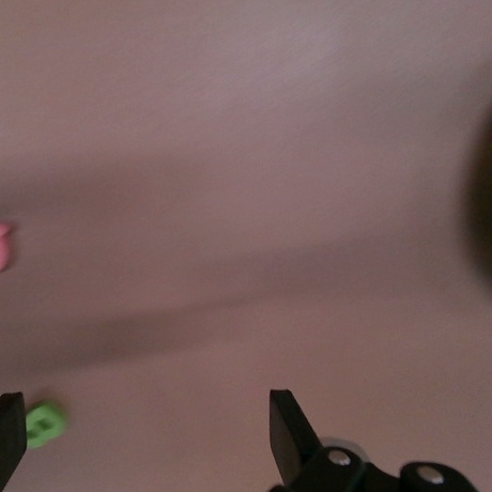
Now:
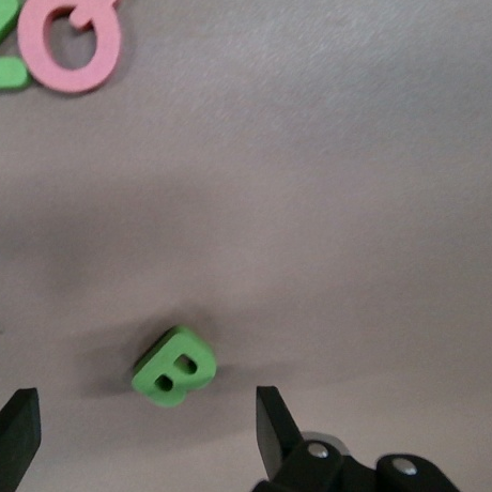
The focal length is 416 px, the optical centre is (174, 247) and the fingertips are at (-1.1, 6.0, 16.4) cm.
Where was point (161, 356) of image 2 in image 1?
[30, 419]
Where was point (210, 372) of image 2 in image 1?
[60, 429]
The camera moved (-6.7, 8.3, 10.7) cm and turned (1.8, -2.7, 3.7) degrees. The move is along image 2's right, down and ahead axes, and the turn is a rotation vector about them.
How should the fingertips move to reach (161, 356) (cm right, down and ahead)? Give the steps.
In image 1: (30, 419)
Lens distortion: small
Without the rotation = (30, 419) rotated by (-1.8, 2.7, -3.7) degrees = (62, 440)
Disparity in x = 62 - 161 = -99 px
Pixels from centre = 62 - 174 = -112 px
Depth = (focal length × move right - pixels from centre × move ahead) / disparity = (416 × (-6.7) - (-112) × 10.7) / (-99) = (-2787.2 - (-1198.4)) / (-99) = -1588.8 / (-99) = 16.0 cm
Right of the camera = (x - centre x) × depth / focal length = (161 - 174) × 16.0 / 416 = -0.5 cm
Down from the camera = (y - centre y) × depth / focal length = (356 - 247) × 16.0 / 416 = 4.2 cm
Offset = (right, down, depth) - fingertips = (-0.5, 4.2, 16.0) - (-1.1, 6.0, 16.4) = (0.6, -1.8, -0.4) cm
Between the fingers? maybe
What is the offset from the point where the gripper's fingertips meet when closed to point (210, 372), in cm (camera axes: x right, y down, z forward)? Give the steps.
In image 1: (60, 429)
Lens distortion: small
Without the rotation = (60, 429) rotated by (-1.8, 2.7, -3.7) degrees = (92, 449)
Disparity in x = 92 - 210 = -118 px
Pixels from centre = 92 - 174 = -82 px
Depth = (focal length × move right - pixels from centre × move ahead) / disparity = (416 × (-6.7) - (-82) × 10.7) / (-118) = (-2787.2 - (-877.4)) / (-118) = -1909.8 / (-118) = 16.2 cm
Right of the camera = (x - centre x) × depth / focal length = (210 - 174) × 16.2 / 416 = 1.4 cm
Down from the camera = (y - centre y) × depth / focal length = (372 - 247) × 16.2 / 416 = 4.9 cm
Offset = (right, down, depth) - fingertips = (1.4, 4.9, 16.2) - (-1.1, 6.0, 16.4) = (2.5, -1.1, -0.2) cm
Between the fingers? maybe
